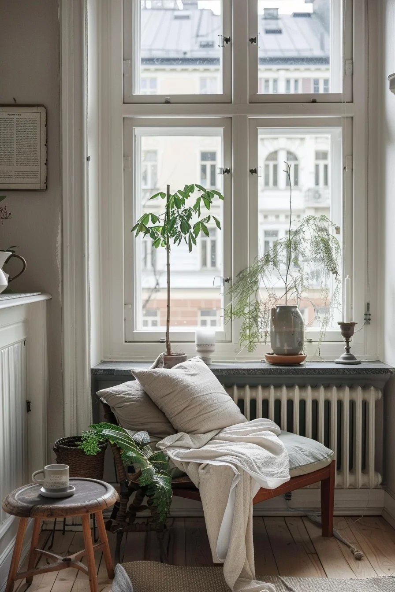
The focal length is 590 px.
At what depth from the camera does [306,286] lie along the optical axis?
316 cm

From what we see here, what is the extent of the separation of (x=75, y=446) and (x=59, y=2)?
203 centimetres

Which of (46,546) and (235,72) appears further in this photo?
(235,72)

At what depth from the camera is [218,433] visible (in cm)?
255

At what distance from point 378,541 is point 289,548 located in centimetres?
43

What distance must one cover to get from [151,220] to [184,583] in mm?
1584

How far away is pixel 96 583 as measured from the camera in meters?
2.06

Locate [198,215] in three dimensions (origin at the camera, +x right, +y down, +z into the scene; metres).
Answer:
(0.01, -0.40, 2.89)

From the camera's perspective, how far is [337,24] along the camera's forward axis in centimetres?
319

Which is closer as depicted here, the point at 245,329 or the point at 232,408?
the point at 232,408

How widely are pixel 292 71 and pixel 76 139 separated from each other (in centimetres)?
127

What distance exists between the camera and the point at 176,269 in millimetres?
3227

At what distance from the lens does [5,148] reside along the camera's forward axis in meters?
2.79

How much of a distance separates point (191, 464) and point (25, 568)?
0.84 metres

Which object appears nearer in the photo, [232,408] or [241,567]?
[241,567]

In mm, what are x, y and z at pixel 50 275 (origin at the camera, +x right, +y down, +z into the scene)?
(-699, -98, 2803)

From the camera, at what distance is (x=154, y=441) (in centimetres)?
247

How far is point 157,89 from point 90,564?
2.36 meters

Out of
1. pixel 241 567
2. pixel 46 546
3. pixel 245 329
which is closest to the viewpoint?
pixel 241 567

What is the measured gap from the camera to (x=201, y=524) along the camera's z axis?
2896 millimetres

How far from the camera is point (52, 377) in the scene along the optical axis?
110 inches

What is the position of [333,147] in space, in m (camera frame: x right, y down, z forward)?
(0.75, -0.81, 3.22)

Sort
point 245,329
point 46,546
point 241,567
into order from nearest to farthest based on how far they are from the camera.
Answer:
1. point 241,567
2. point 46,546
3. point 245,329
